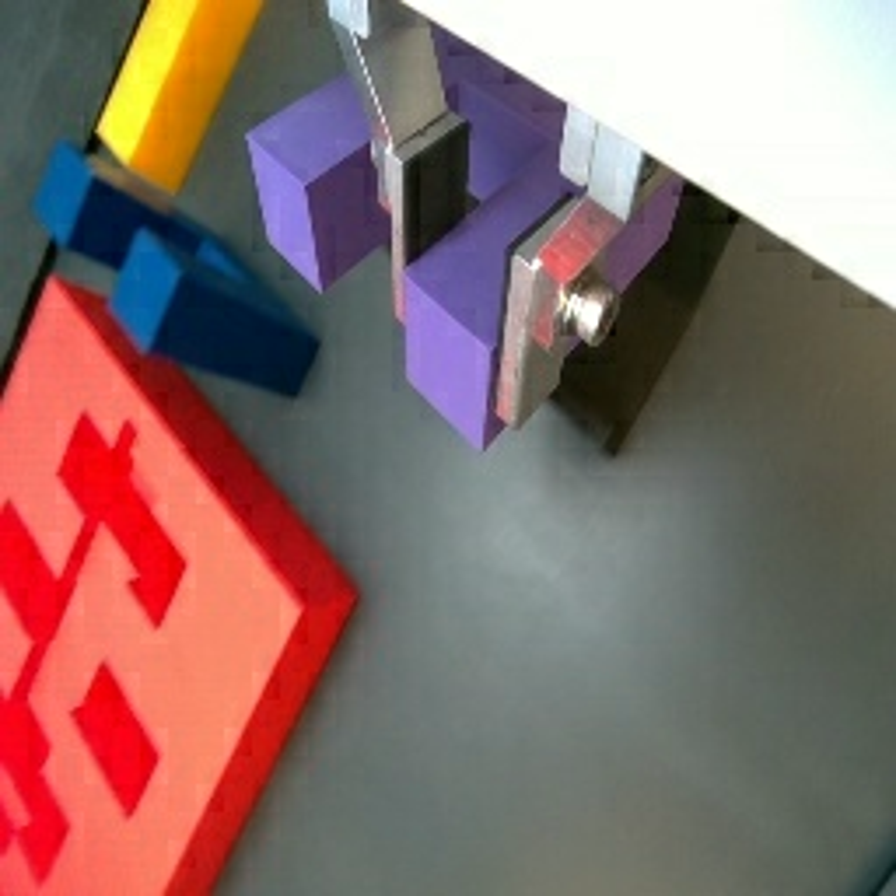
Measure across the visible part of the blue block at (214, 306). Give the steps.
Physical size ~ 9.9 cm
Edge pixels: (120, 275), (316, 341)
Size in pixels = sqrt((316 - 120)**2 + (341 - 275)**2) = 207 px
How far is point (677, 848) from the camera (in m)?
0.229
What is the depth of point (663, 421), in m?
0.241
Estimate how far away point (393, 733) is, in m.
0.281
